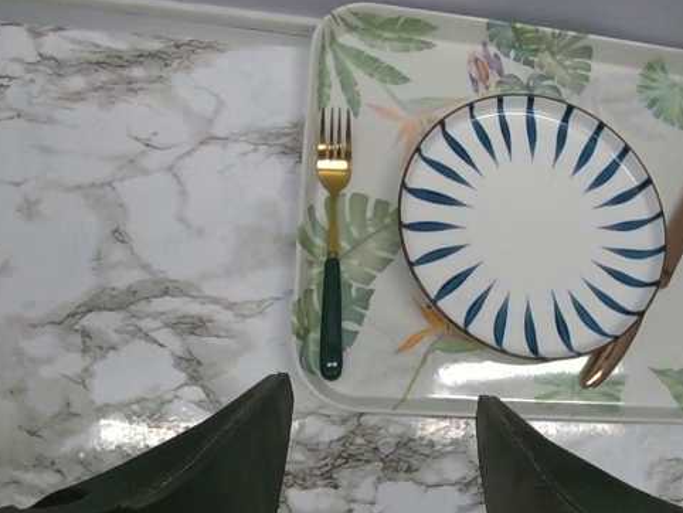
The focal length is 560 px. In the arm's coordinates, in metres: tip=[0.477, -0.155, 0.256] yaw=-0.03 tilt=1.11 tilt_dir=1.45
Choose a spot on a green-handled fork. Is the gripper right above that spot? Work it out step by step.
Green-handled fork: pixel (333, 149)
Going straight down, the gripper lands at: (330, 445)
Gap right in the picture: about -0.004 m
Gap up in the picture: about 0.206 m
Picture right, in the arm's axes = (cos(yaw), sin(yaw)) = (cos(-0.03), sin(-0.03)) = (1.000, -0.030)
Picture up, in the arm's axes = (-sin(yaw), cos(yaw)) = (0.030, 1.000)
Move = gap right * picture right + gap up * picture up = -0.004 * (1.000, -0.030) + 0.206 * (0.030, 1.000) = (0.002, 0.206) m
Goal = tip + move = (0.477, -0.155) + (0.002, 0.206) = (0.479, 0.051) m
Length of the move = sqrt(0.002^2 + 0.206^2) = 0.206 m
Lined up (within 0.02 m)? 0.206 >= 0.02, so no
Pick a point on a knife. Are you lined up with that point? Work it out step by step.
Knife: pixel (604, 359)
Going straight down, the gripper lands at: (330, 445)
Gap right in the picture: about 0.194 m
Gap up in the picture: about 0.061 m
Picture right, in the arm's axes = (cos(yaw), sin(yaw)) = (cos(-0.03), sin(-0.03)) = (1.000, -0.030)
Picture up, in the arm's axes = (-sin(yaw), cos(yaw)) = (0.030, 1.000)
Move = gap right * picture right + gap up * picture up = 0.194 * (1.000, -0.030) + 0.061 * (0.030, 1.000) = (0.196, 0.055) m
Goal = tip + move = (0.477, -0.155) + (0.196, 0.055) = (0.673, -0.100) m
Length of the move = sqrt(0.196^2 + 0.055^2) = 0.204 m
Lined up (within 0.02 m)? 0.204 >= 0.02, so no
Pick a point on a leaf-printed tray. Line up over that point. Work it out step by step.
Leaf-printed tray: pixel (400, 65)
Going straight down, the gripper lands at: (330, 445)
Gap right in the picture: about 0.045 m
Gap up in the picture: about 0.285 m
Picture right, in the arm's axes = (cos(yaw), sin(yaw)) = (cos(-0.03), sin(-0.03)) = (1.000, -0.030)
Picture up, in the arm's axes = (-sin(yaw), cos(yaw)) = (0.030, 1.000)
Move = gap right * picture right + gap up * picture up = 0.045 * (1.000, -0.030) + 0.285 * (0.030, 1.000) = (0.054, 0.284) m
Goal = tip + move = (0.477, -0.155) + (0.054, 0.284) = (0.531, 0.129) m
Length of the move = sqrt(0.054^2 + 0.284^2) = 0.289 m
Lined up before the move (within 0.02 m)? 0.289 >= 0.02, so no
